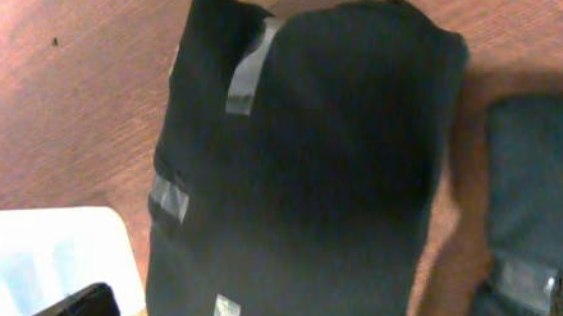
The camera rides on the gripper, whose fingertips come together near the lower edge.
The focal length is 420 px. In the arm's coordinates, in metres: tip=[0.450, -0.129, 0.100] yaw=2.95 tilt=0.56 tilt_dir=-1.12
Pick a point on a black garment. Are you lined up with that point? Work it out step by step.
Black garment: pixel (307, 175)
Where the gripper would land: (379, 247)
Offset right in the image: about -0.027 m
Offset up in the image: about 0.027 m
Image right, in the arm's axes = (cos(yaw), sin(yaw)) = (cos(2.95), sin(2.95)) = (-0.982, 0.190)
Image up, in the arm's axes = (-sin(yaw), cos(yaw)) = (-0.190, -0.982)
Move = offset right * image right + offset up * image up = -0.027 * (-0.982, 0.190) + 0.027 * (-0.190, -0.982) = (0.021, -0.032) m
New position = tip + move = (0.450, -0.129) + (0.021, -0.032) = (0.471, -0.161) m
Length of the move = sqrt(0.021^2 + (-0.032)^2) = 0.038 m
Lined up (within 0.02 m)? 0.038 >= 0.02, so no
